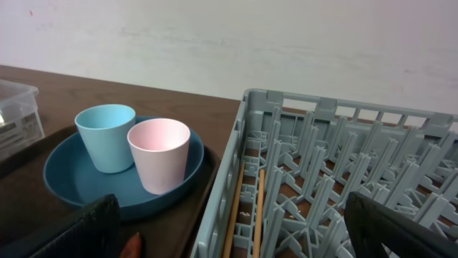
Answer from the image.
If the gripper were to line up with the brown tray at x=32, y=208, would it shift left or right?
Left
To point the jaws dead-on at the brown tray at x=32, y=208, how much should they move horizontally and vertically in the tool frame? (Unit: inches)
Left 9.4 in, down 5.3 in
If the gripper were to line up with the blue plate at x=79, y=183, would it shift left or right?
Left
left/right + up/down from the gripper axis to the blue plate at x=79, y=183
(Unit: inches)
Left 7.9 in, down 5.0 in
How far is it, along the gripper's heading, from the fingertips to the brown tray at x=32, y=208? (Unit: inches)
Roughly 5.6 in
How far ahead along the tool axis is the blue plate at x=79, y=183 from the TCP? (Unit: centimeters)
Roughly 17.9 cm
